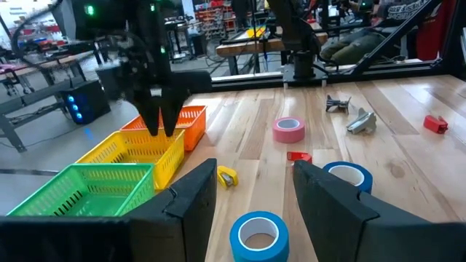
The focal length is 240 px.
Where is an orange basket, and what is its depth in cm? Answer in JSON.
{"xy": [196, 122], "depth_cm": 47.2}
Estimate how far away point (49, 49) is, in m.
3.146
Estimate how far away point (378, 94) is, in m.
0.574
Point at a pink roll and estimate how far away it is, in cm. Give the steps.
Pixel: (288, 126)
Edge pixels: (273, 130), (304, 130)
Size in pixels = 304 - 273 = 31 px
Real size ≈ 5.8 cm
Depth = focal length × real size / size in pixels = 240 × 5.8 / 31 = 44.9 cm
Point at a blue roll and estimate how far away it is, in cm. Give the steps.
Pixel: (259, 222)
Edge pixels: (229, 236), (288, 236)
Size in pixels = 288 - 229 = 59 px
Real size ≈ 6.1 cm
Depth = focal length × real size / size in pixels = 240 × 6.1 / 59 = 24.8 cm
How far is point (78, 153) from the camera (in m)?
2.478
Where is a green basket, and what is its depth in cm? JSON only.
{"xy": [95, 189], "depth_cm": 37.2}
